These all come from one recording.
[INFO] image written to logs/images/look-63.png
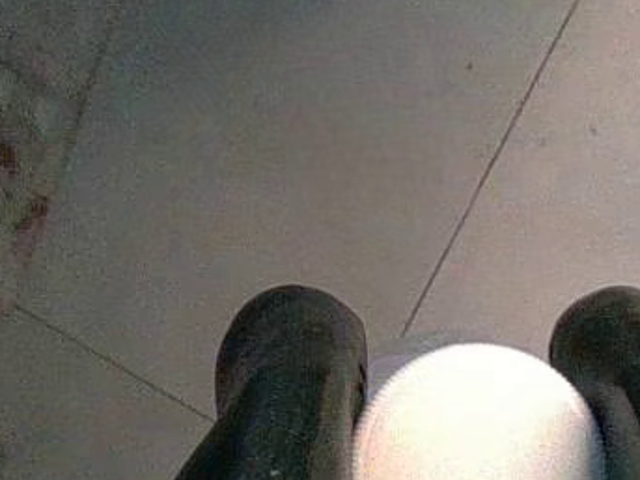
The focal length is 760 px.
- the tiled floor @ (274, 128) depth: 68.3 cm
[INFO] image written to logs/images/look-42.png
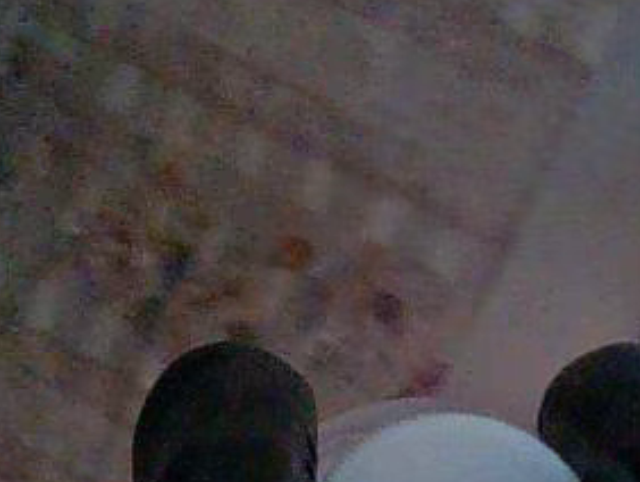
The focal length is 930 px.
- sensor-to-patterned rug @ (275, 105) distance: 65.2 cm
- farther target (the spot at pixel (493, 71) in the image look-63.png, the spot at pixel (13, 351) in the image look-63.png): the spot at pixel (13, 351) in the image look-63.png
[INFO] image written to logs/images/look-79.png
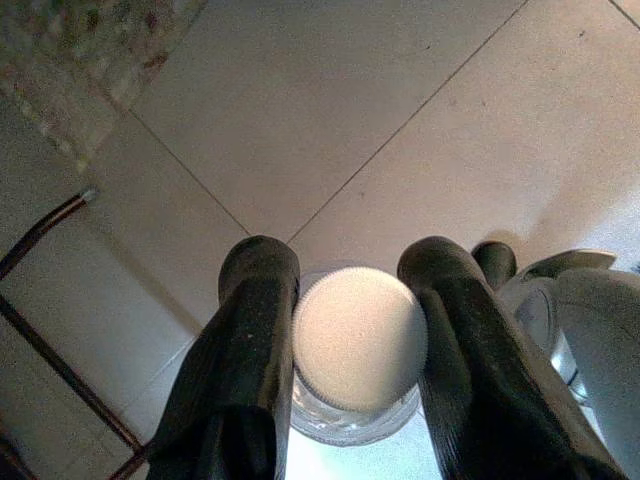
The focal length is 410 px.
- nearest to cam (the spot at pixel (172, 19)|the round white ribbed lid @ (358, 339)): the round white ribbed lid @ (358, 339)
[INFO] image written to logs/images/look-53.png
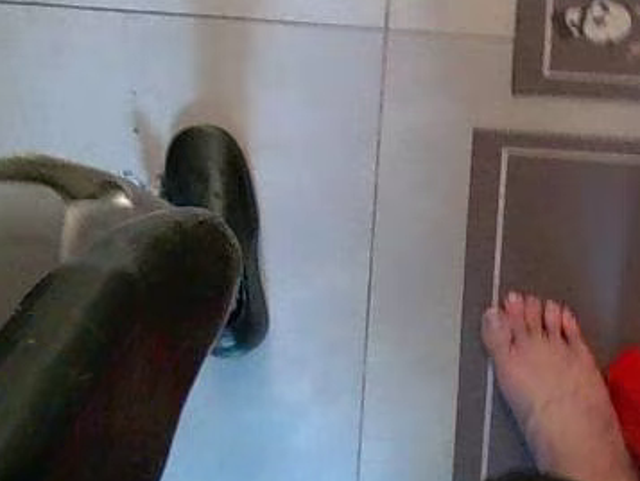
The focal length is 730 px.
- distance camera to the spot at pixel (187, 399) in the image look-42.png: 8.9 cm
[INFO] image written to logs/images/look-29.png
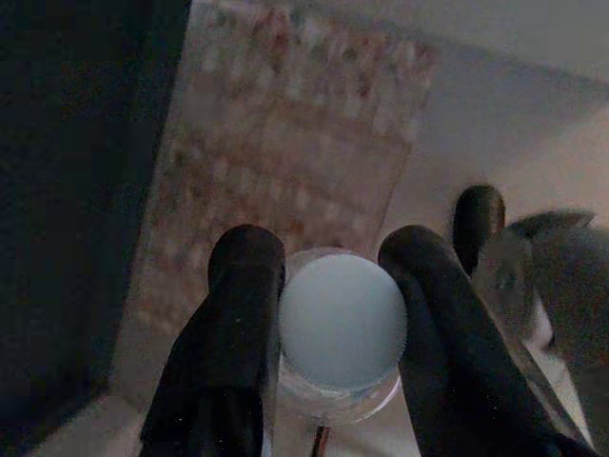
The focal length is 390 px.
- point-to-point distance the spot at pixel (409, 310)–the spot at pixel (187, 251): 69.2 cm
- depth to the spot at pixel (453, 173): 60.4 cm
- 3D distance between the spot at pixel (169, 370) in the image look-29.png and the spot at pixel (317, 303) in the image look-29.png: 3.2 cm
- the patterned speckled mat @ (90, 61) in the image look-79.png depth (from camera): 70.9 cm
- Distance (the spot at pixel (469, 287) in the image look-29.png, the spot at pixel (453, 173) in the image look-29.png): 57.2 cm
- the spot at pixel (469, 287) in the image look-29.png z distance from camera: 7.4 cm
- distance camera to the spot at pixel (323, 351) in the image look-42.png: 66.4 cm
